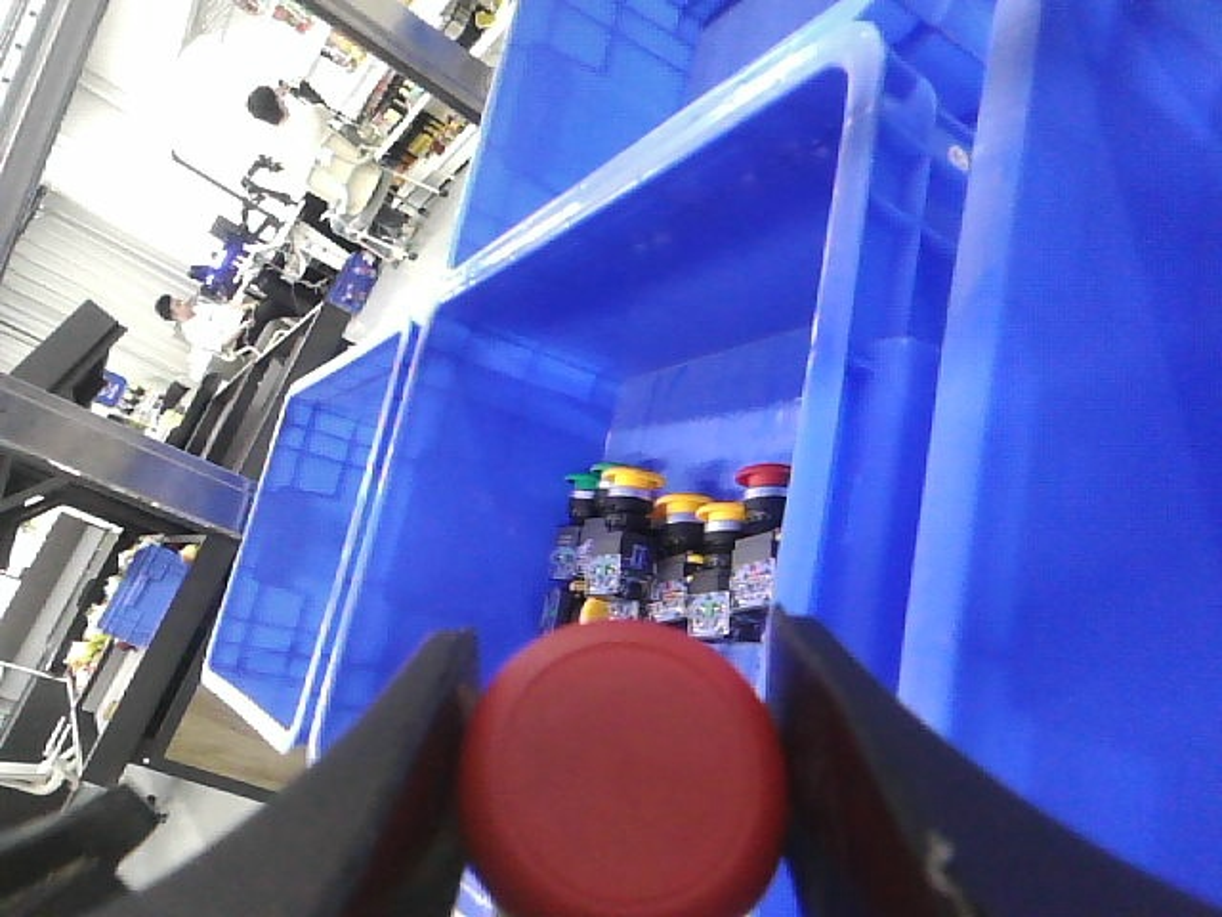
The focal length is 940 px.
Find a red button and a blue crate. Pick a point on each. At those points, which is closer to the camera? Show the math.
Red button: pixel (621, 782), depth ≈ 10.1 cm
Blue crate: pixel (270, 650), depth ≈ 98.9 cm
Comparison: 10.1 < 98.9
Closer: red button
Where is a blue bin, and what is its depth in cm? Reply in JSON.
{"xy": [1062, 648], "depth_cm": 23.0}
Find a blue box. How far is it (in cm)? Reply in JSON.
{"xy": [634, 325], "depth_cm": 61.0}
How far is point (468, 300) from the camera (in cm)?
62.8
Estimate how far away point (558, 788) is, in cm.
9.9
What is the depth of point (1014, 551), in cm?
22.6
